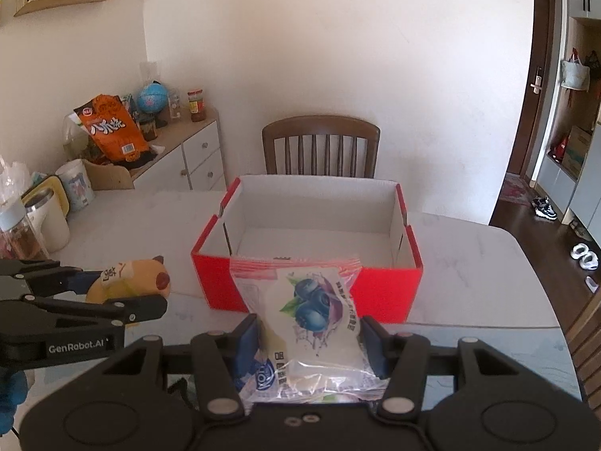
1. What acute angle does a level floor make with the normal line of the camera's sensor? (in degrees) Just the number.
37
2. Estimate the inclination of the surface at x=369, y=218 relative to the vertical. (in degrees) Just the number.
1
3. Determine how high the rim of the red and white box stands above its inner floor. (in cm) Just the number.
10.4
